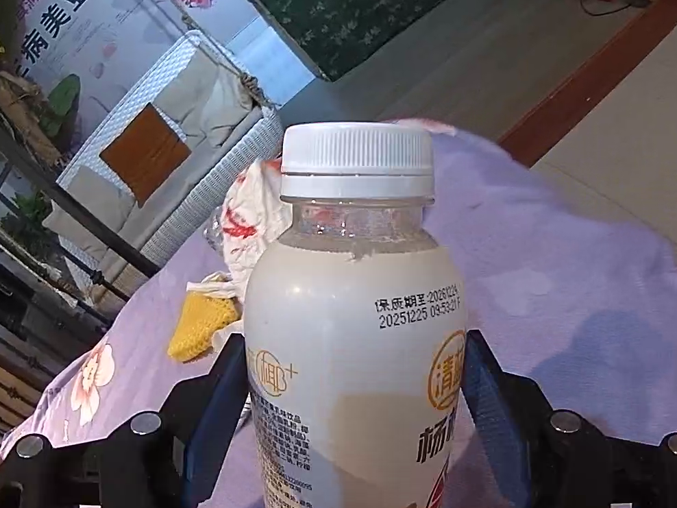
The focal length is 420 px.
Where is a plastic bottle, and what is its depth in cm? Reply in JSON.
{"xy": [356, 341], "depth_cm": 8.5}
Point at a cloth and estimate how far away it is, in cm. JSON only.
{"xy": [561, 286], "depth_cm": 20.0}
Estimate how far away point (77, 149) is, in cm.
220.9
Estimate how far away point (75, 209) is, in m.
0.841
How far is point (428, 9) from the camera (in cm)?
209.6
